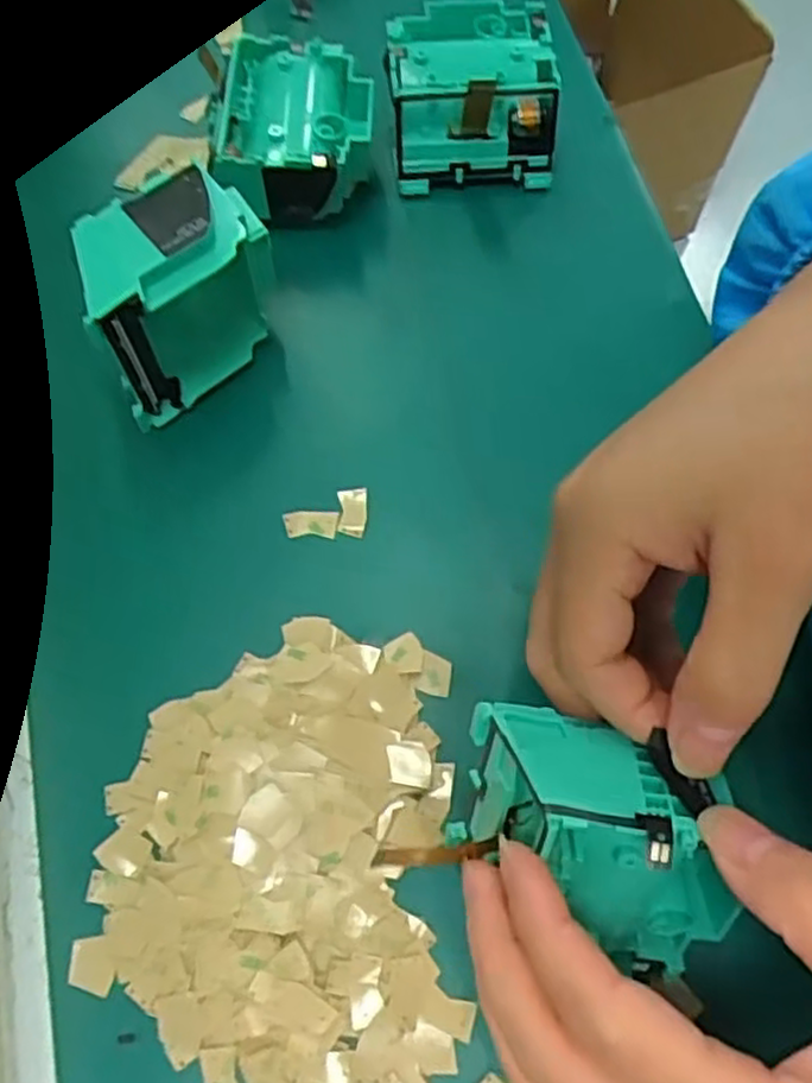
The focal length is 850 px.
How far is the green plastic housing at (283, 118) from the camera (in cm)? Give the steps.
Opposite edges: (287, 38), (287, 225)
Actual size ≈ 8.2 cm
Size in pixels = 225 - 38 = 187 px
Distance from the camera = focal length · actual size / size in pixels = 850 · 8.2 / 187 = 37.3 cm
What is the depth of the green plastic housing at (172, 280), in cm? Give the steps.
Opposite edges: (114, 199), (213, 389)
Actual size ≈ 8.1 cm
Size in pixels = √((213 - 114)² + (389 - 199)²) = 214 px
Distance from the camera = focal length · actual size / size in pixels = 850 · 8.1 / 214 = 32.2 cm
